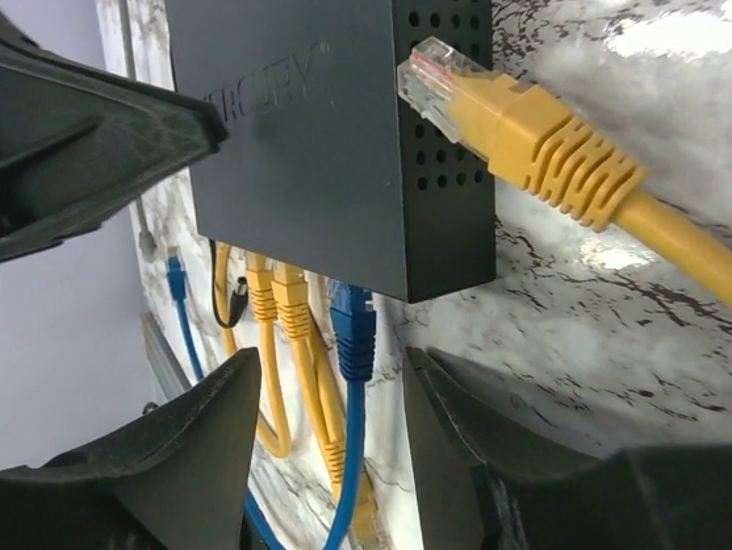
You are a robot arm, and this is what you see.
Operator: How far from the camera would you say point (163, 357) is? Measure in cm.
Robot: It's roughly 59.5 cm from the lens.
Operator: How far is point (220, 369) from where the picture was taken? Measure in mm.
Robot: Close to 121 mm.
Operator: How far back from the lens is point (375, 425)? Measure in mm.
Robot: Its depth is about 181 mm.
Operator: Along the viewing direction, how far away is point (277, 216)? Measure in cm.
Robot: Its depth is about 15.3 cm.
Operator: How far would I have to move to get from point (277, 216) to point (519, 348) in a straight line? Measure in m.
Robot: ~0.078 m
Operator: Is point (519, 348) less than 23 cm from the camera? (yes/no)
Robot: yes
